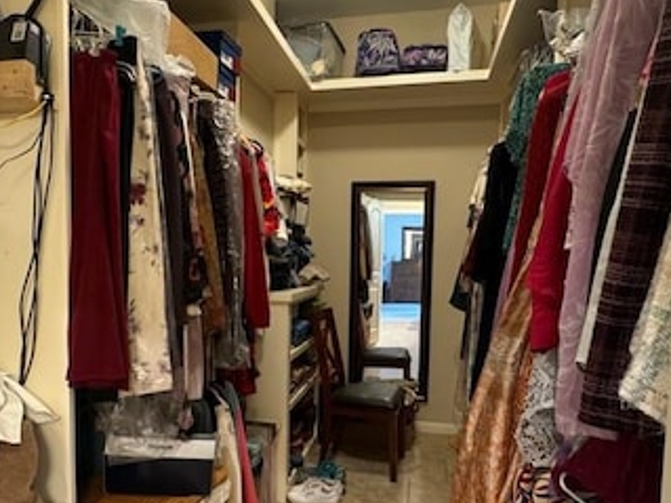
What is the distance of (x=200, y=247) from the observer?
157 cm

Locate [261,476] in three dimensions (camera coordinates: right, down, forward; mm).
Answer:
(-349, 1054, 2537)

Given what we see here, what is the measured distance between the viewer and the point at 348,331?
399 cm

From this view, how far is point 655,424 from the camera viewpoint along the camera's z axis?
744mm

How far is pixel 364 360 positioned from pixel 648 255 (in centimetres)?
330

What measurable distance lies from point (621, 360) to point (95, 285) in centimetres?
111

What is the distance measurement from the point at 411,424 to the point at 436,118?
199cm

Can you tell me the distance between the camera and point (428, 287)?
3908 millimetres

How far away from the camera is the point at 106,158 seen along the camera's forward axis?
136cm

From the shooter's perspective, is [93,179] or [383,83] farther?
[383,83]

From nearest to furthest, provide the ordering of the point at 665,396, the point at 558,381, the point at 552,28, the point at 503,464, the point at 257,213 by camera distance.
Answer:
the point at 665,396 < the point at 558,381 < the point at 503,464 < the point at 552,28 < the point at 257,213

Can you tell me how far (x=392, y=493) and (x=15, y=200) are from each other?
232 cm

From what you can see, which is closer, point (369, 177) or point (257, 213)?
point (257, 213)

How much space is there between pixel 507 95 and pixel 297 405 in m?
2.17

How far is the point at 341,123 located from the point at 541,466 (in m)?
3.15

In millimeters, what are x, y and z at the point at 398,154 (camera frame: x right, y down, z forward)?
(405, -630, 3915)

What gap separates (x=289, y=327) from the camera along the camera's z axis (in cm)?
278

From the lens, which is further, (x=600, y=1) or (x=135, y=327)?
(x=135, y=327)

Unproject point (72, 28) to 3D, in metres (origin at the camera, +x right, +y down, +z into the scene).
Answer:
(-0.70, -0.58, 1.49)

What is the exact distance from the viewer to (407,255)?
3945mm

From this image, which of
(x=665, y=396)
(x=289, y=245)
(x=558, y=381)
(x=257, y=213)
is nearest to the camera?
(x=665, y=396)

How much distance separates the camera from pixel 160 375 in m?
1.39

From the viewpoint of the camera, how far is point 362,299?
3962 millimetres
